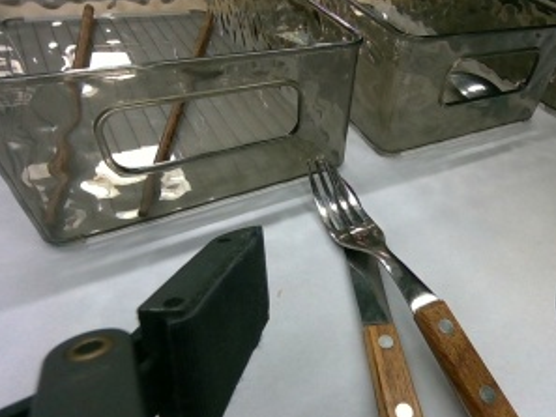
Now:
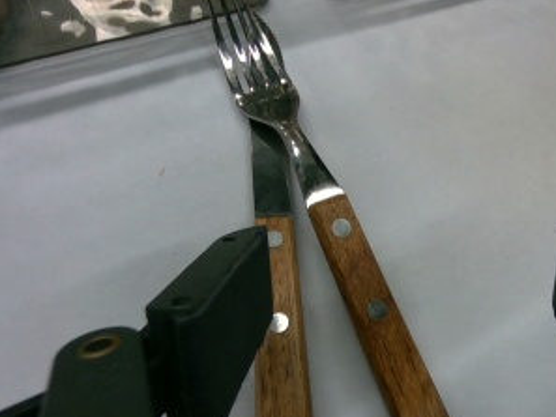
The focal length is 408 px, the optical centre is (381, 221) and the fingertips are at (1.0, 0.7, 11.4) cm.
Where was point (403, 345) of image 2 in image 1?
out of view
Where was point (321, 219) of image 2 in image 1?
[429, 320]
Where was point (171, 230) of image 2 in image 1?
[292, 341]
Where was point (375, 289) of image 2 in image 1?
[482, 376]
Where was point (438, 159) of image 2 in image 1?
[497, 273]
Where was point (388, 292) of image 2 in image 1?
[492, 378]
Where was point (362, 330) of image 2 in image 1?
[478, 413]
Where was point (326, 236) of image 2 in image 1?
[435, 333]
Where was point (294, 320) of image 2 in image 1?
[417, 409]
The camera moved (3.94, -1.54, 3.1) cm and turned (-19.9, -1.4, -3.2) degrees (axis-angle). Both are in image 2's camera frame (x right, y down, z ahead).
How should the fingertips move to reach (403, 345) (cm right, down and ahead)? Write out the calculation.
Match in image 1: out of view, so can't triangulate
Estimated depth ≈ 11.9 cm
Right of the camera = (x - centre x) · depth / focal length = (403 - 381) · 11.9 / 408 = 0.6 cm
Down from the camera = (y - centre y) · depth / focal length = (345 - 221) · 11.9 / 408 = 3.6 cm
Offset = (right, down, depth) - fingertips = (0.6, 3.6, 11.9) - (1.0, 0.7, 11.4) = (-0.4, 2.9, 0.5) cm
Between the fingers? no
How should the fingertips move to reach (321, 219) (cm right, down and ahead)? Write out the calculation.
Match in image 1: (429, 320)
Lens distortion: small
Corrected for the turn = (429, 320) rotated by (19.9, 1.4, 3.2) degrees = (436, 179)
Shift in x = 436 - 321 = 115 px
Pixels from centre = 436 - 381 = 55 px
Depth = (focal length · move right - pixels from centre · move ahead) / shift = (408 · 3.94 - 55 · 3.1) / 115 = (1607.52 - 170.5) / 115 = 1437.02 / 115 = 12.5 cm
Right of the camera = (x - centre x) · depth / focal length = (321 - 381) · 12.5 / 408 = -1.8 cm
Down from the camera = (y - centre y) · depth / focal length = (219 - 221) · 12.5 / 408 = -0.1 cm
Offset = (right, down, depth) - fingertips = (-1.8, -0.1, 12.5) - (1.0, 0.7, 11.4) = (-2.8, -0.8, 1.1) cm
Between the fingers? maybe
